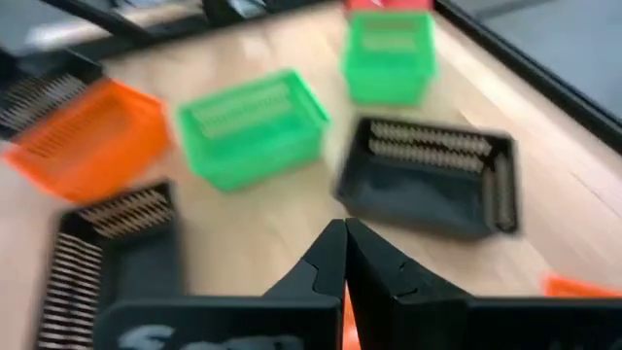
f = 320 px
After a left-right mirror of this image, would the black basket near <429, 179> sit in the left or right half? left
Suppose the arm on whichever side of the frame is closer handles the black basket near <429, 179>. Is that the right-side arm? yes
